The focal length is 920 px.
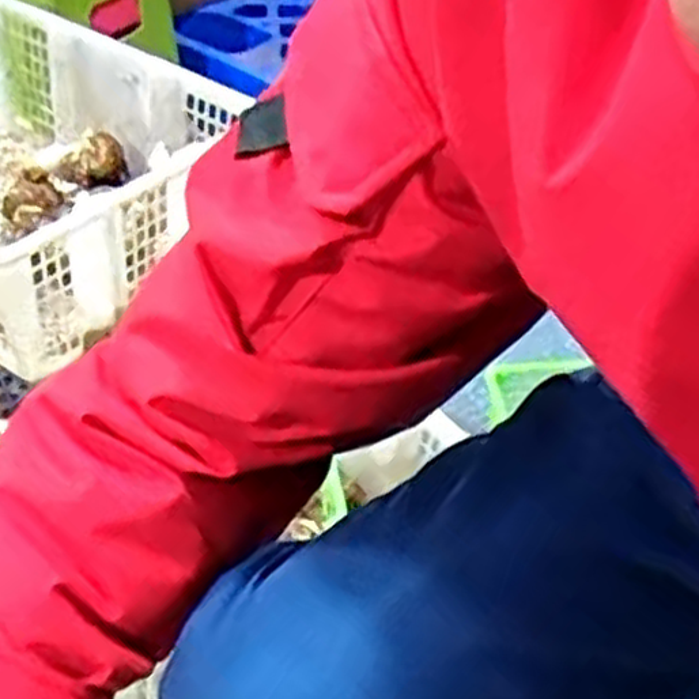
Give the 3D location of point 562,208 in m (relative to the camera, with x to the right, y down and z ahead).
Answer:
(0.048, -0.031, 0.226)

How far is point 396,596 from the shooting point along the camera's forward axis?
0.319 m

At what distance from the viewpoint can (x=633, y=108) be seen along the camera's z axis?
21.4cm

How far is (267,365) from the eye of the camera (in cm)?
34.5

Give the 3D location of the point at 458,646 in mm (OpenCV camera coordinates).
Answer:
(38, 105, 317)

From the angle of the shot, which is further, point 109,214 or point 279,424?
point 109,214

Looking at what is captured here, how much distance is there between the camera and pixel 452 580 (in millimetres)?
324

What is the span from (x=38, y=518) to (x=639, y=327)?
0.240 metres

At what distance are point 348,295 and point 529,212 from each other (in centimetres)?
9.3

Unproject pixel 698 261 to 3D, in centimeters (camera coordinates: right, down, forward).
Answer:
(7.4, -1.7, 21.0)

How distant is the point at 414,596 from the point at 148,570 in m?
0.114

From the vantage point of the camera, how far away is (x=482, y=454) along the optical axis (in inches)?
15.20

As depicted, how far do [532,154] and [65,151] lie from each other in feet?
2.816

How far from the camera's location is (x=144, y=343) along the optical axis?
37.5 cm

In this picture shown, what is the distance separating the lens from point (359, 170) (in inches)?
11.40

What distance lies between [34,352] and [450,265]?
624 millimetres

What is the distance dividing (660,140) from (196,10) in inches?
55.31

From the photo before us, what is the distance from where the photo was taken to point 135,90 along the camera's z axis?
101.0cm

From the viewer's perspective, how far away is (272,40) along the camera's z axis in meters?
1.501
